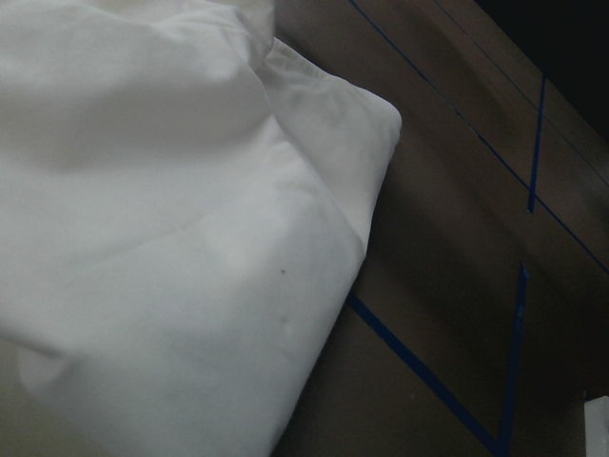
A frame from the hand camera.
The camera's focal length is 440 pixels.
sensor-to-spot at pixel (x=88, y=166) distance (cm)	16.9
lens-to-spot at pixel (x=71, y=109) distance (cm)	16.3
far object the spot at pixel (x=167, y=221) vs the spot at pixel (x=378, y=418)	spot at pixel (x=378, y=418)
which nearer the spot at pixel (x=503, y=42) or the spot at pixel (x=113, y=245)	spot at pixel (x=113, y=245)
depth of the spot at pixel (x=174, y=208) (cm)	18.8
